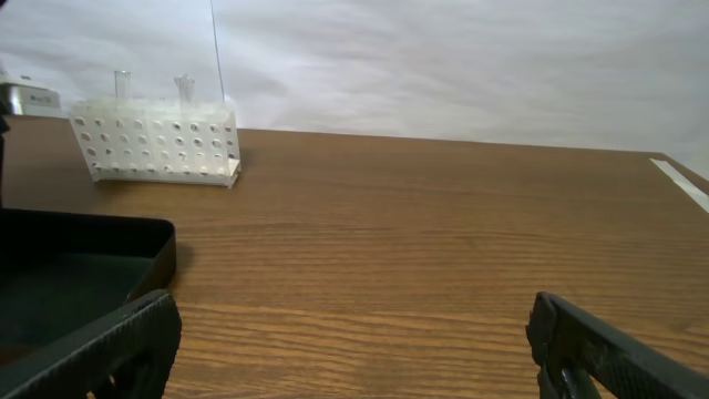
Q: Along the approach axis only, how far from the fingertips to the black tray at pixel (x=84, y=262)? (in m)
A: roughly 0.19 meters
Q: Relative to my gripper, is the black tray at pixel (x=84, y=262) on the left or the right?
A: left
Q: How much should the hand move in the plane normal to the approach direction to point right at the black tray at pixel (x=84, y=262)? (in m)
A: left: 0.25 meters and down: 0.13 meters
